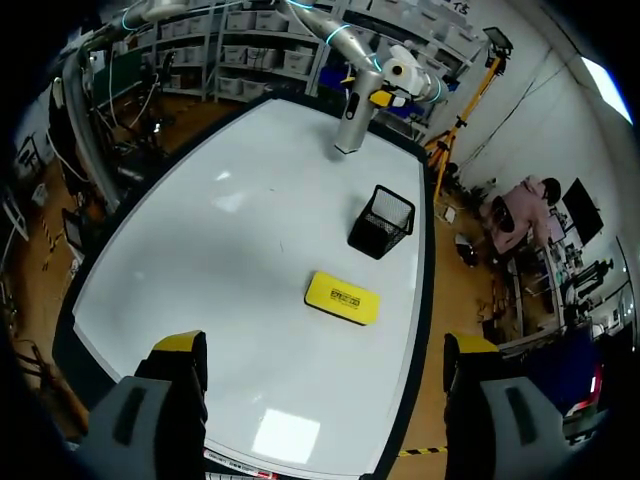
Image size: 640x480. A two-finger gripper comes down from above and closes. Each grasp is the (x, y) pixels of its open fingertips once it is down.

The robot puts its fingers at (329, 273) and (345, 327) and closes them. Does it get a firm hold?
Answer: Yes

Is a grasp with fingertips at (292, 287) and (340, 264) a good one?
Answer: No

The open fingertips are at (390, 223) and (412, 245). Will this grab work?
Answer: Yes

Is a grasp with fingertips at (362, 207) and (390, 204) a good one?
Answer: No

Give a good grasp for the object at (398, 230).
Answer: [[359, 210], [404, 240]]

